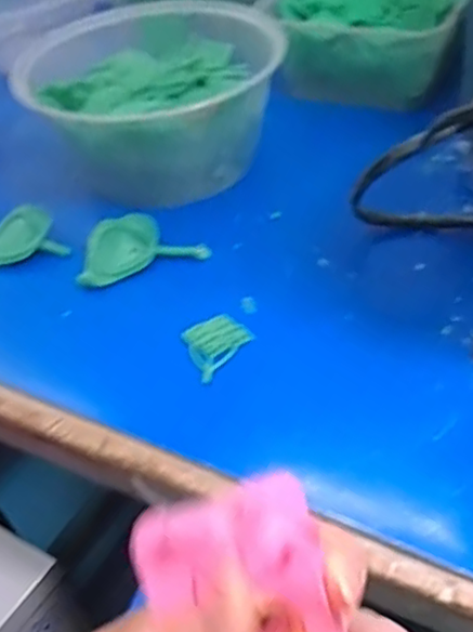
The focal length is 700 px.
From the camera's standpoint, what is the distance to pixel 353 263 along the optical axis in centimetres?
40.0

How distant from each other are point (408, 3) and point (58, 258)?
0.31m

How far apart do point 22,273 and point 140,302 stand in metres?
0.08

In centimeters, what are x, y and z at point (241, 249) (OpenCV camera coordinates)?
(0.4, -3.9, 42.2)

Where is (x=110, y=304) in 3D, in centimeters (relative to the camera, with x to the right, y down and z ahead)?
(-7.0, -0.6, 40.3)

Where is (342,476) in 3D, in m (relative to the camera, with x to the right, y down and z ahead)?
(0.046, 0.069, 0.297)

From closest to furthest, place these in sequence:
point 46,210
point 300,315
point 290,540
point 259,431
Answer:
point 290,540 < point 259,431 < point 300,315 < point 46,210

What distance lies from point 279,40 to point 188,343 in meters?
0.20

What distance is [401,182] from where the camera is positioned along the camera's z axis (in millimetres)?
437

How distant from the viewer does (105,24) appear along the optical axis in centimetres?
50.4

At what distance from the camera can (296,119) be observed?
1.573 feet

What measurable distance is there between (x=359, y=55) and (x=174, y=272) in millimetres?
223

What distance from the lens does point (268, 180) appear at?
1.511ft

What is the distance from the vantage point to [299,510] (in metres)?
0.18

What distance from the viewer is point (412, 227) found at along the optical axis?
41.1cm

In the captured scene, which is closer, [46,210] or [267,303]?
[267,303]

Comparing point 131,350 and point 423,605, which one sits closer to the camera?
point 423,605

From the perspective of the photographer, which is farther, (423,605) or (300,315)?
(300,315)

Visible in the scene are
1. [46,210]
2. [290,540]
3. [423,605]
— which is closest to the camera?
[290,540]

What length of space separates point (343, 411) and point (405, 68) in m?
0.30

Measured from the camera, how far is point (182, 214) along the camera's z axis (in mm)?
447

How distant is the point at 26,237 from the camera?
437 millimetres

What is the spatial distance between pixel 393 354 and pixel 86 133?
222mm
